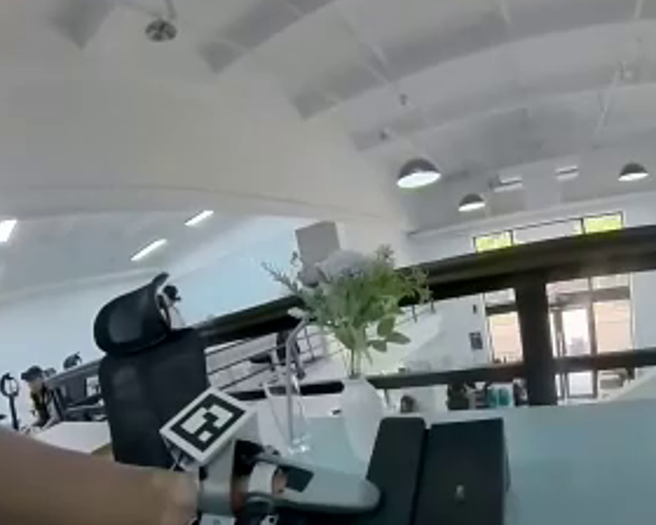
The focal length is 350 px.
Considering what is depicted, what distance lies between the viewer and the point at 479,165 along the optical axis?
6.189 metres

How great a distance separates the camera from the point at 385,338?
1.697 ft

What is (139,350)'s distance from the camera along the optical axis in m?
0.955

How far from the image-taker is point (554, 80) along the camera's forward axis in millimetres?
4212

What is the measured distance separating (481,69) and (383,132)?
1.884 metres

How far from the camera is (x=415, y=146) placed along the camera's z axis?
6049mm

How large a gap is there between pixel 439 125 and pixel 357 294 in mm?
5695

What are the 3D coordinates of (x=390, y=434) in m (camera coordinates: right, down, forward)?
(0.050, 0.150, 0.285)

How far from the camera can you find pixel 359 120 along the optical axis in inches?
217.03

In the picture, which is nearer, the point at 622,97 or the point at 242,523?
the point at 242,523

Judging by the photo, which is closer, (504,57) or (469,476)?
(469,476)

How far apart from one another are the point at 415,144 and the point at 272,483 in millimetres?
6296

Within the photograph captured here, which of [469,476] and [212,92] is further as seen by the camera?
[212,92]

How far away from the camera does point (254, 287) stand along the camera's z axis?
6.624 m

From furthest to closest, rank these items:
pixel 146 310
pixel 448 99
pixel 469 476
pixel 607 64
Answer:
pixel 448 99, pixel 607 64, pixel 146 310, pixel 469 476

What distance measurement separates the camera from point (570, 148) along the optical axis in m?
5.306

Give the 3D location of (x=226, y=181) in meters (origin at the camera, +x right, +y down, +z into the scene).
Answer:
(-1.280, -1.027, 4.755)

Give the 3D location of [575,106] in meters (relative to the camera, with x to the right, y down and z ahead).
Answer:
(3.440, -2.606, 4.568)

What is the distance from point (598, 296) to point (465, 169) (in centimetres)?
347.8

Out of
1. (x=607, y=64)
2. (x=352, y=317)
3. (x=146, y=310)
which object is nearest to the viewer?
(x=352, y=317)

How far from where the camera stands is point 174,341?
2.883ft

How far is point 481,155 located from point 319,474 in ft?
21.749

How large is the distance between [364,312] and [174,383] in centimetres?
59.4
